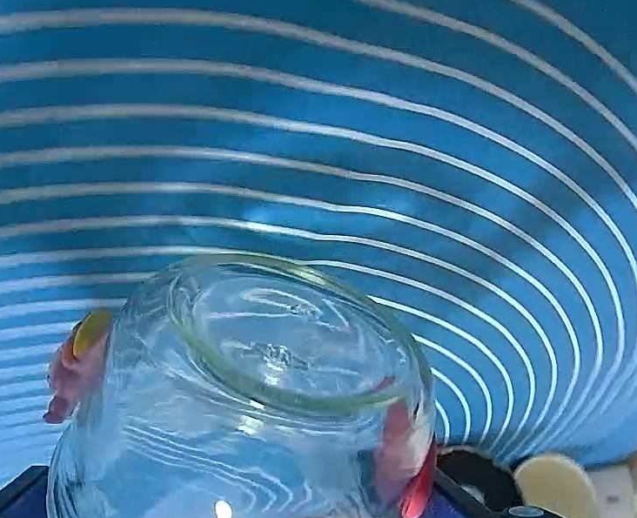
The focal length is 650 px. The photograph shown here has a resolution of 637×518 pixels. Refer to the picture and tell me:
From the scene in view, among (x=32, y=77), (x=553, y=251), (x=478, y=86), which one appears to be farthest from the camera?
(x=553, y=251)

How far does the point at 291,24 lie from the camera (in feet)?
0.344

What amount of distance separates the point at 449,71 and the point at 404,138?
0.71 inches

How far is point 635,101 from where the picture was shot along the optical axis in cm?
13.3

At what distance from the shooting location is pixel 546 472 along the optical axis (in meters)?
0.311

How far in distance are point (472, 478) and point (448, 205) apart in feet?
0.500

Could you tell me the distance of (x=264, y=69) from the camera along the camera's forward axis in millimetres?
111

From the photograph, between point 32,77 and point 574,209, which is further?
point 574,209

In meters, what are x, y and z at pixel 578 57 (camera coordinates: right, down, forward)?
(0.053, -0.042, 0.121)

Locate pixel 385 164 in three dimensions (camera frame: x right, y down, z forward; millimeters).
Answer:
(14, -20, 136)

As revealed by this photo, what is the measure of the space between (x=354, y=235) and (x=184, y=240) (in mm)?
40

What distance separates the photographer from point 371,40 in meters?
0.111

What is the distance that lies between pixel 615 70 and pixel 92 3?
0.104 meters

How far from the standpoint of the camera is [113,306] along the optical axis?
0.157 metres

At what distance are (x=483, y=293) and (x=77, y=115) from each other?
12.6cm

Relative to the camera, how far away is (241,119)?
119 millimetres

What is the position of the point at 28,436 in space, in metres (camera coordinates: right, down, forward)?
(-0.104, 0.063, 0.211)

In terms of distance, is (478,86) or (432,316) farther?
(432,316)

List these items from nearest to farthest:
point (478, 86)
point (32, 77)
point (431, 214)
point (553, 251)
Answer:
point (32, 77) → point (478, 86) → point (431, 214) → point (553, 251)

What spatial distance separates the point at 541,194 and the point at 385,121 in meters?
0.052

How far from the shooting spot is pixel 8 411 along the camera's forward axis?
19.2 cm

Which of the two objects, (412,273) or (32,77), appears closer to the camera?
(32,77)

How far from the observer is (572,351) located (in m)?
0.236
